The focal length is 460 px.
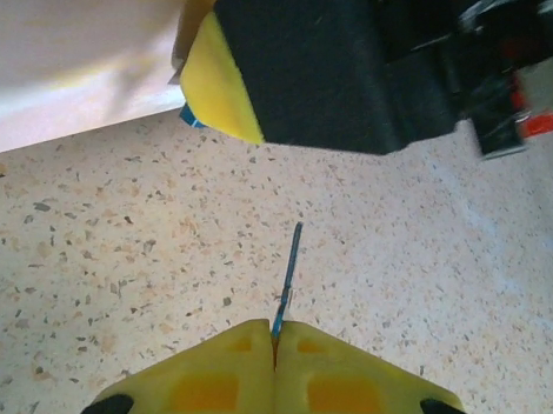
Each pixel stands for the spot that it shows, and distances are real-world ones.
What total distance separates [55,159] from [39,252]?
3.5cm

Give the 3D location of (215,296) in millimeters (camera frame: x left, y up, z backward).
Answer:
(23, -34, -176)

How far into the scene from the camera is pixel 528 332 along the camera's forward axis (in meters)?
0.30

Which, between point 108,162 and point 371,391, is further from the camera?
point 108,162

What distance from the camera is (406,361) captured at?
0.22 m

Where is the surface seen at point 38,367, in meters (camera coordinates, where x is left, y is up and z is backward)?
(0.068, -0.046, -0.132)

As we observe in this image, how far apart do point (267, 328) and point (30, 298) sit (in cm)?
8.8

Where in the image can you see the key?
[292, 269]

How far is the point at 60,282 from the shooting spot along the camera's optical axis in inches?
5.68

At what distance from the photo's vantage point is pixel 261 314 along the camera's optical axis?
0.607ft

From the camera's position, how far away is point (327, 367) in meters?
0.07

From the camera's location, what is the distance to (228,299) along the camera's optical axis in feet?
0.59

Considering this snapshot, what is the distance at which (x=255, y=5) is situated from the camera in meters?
0.10

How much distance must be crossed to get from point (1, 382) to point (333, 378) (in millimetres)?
101

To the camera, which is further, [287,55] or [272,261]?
[272,261]

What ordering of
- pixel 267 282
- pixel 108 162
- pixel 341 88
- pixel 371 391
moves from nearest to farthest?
pixel 371 391 → pixel 341 88 → pixel 108 162 → pixel 267 282

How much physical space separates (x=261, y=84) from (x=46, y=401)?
106mm

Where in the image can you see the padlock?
[187,115]

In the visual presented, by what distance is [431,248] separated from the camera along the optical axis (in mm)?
276
